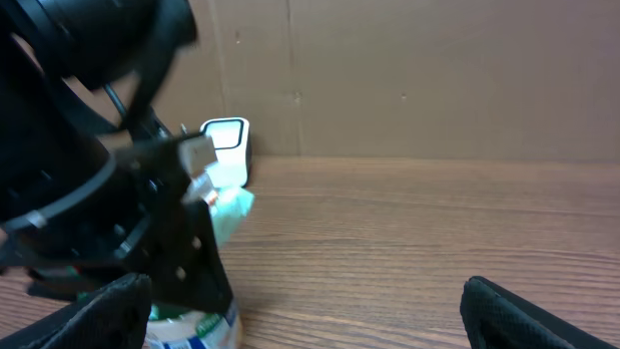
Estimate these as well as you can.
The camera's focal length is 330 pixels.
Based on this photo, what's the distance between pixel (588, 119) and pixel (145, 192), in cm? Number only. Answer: 64.7
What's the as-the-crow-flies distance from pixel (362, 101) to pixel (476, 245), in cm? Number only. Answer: 31.3
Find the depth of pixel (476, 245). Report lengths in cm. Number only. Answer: 38.1
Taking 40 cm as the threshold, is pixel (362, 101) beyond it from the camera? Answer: Yes
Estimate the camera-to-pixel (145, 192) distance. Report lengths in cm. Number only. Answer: 17.5
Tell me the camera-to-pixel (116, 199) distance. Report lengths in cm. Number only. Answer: 16.4
